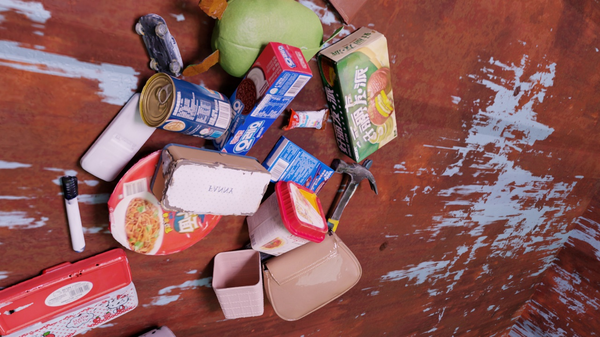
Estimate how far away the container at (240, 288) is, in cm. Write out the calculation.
Endpoints: (236, 250), (236, 318)
Physical size ≈ 13.5 cm
Size in the image = 318 − 250 = 68 px
Focal length ≈ 430 px
Distance = focal length × physical size / size in the image = 430 × 13.5 / 68 = 85.4 cm
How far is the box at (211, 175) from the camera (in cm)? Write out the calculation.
Endpoints: (154, 173), (265, 191)
Physical size ≈ 17.1 cm
Size in the image = √((265 − 154)² + (191 − 173)²) = 112 px
Distance = focal length × physical size / size in the image = 430 × 17.1 / 112 = 65.7 cm
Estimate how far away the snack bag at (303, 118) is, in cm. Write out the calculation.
Endpoints: (282, 128), (329, 110)
Physical size ≈ 9.4 cm
Size in the image = √((329 − 282)² + (128 − 110)²) = 50 px
Distance = focal length × physical size / size in the image = 430 × 9.4 / 50 = 80.8 cm
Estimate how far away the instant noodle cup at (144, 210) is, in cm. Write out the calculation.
Endpoints: (128, 170), (194, 244)
Physical size ≈ 15.8 cm
Size in the image = √((194 − 128)² + (244 − 170)²) = 99 px
Distance = focal length × physical size / size in the image = 430 × 15.8 / 99 = 68.6 cm
